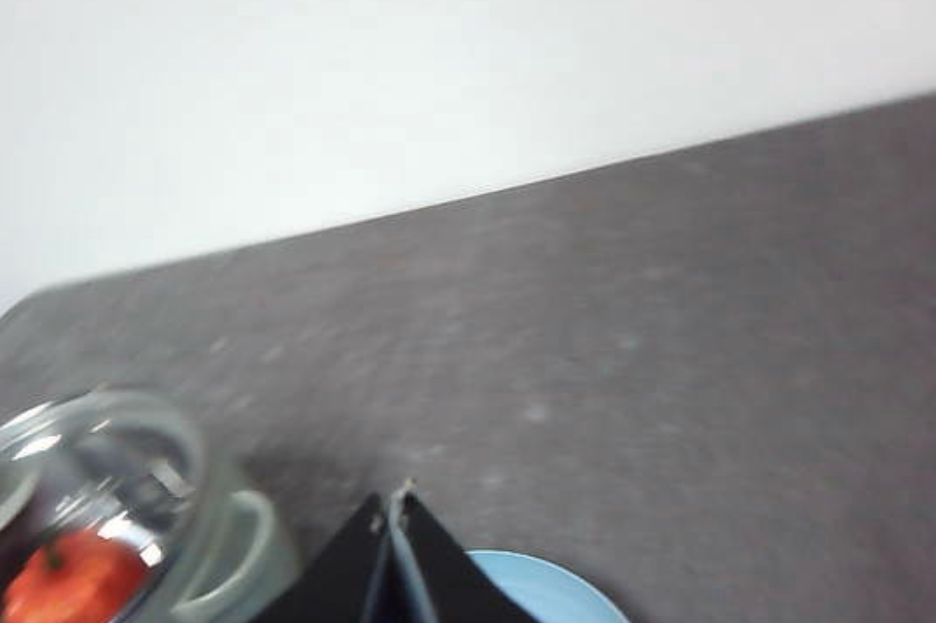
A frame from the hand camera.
Input: How much more must the gripper move forward for its fingers to be level with the blue plate located at [584, 618]?
1) 21 cm 2) 43 cm
Output: 1)
Input: Check whether the lid located at [91, 468] sits less than 22 cm away from the jaw tips.
1) Yes 2) No
Output: 2)
Input: Is the blue plate located at [584, 618] to the gripper's left or to its right?
1) right 2) left
Output: 1)
Input: wrist cam: the blue plate located at [584, 618] above or below the jaws' center line, how far
1) 20 cm down 2) 20 cm up
Output: 1)
